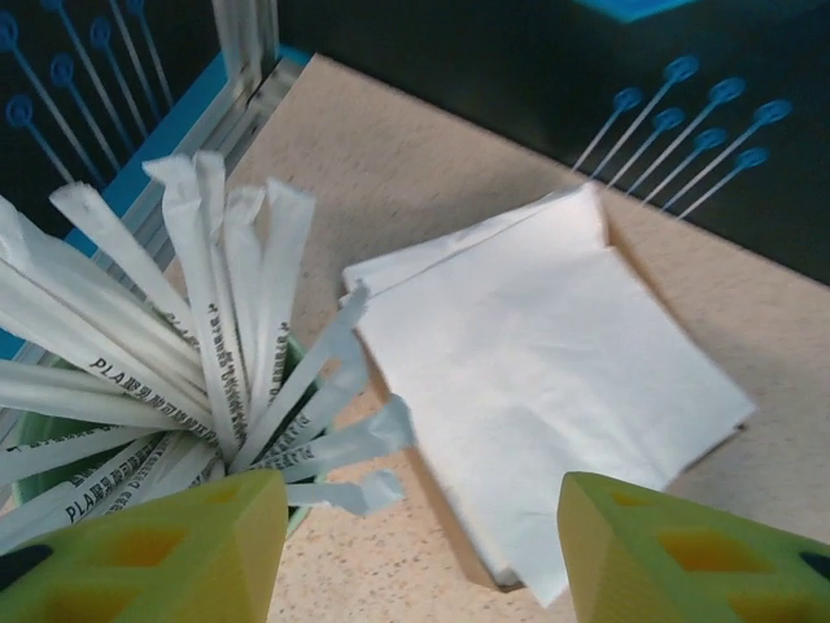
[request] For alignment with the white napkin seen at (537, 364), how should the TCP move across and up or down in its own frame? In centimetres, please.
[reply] Move 7.6 cm right and 11.2 cm down.
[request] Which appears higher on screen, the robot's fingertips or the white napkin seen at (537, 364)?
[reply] In the image, the white napkin seen at (537, 364) appears higher than the robot's fingertips.
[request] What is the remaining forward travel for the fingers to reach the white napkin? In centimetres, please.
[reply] 21.8 cm forward.
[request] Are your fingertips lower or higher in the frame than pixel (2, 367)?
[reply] In the frame, the fingertips appear lower than pixel (2, 367).
